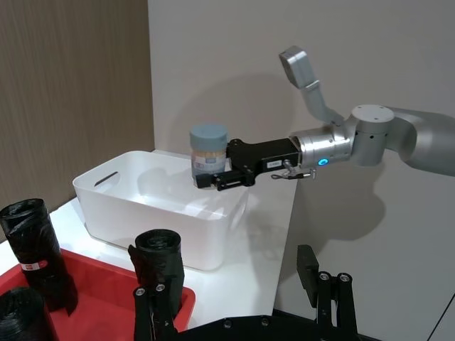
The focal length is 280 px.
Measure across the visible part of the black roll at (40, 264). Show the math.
True size ≈ 14.8 cm
Edges: (18, 202), (57, 308)
Size in the image = √((57 − 18)² + (308 − 202)²) = 113 px
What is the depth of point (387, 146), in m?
0.410
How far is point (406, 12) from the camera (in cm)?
61.4
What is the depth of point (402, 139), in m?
0.384
